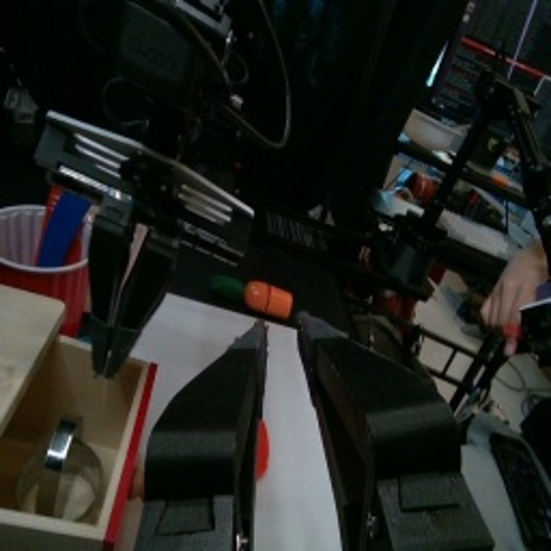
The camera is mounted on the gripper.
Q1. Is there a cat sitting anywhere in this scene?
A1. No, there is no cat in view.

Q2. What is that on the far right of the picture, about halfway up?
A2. A person's hand

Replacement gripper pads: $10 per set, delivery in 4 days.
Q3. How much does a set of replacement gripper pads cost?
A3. $10 per set

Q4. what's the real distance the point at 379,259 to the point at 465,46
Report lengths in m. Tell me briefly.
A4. Somewhere around 0.456 meters.

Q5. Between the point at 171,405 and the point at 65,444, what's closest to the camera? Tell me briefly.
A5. The point at 171,405.

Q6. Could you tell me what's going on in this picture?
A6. Black robot grippers reach over a cluttered table with a sheet of white paper, a toy carrot, a wooden box and a red cup, while a person's hand shows at the right.

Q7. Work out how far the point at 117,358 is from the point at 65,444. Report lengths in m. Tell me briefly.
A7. roughly 0.049 meters

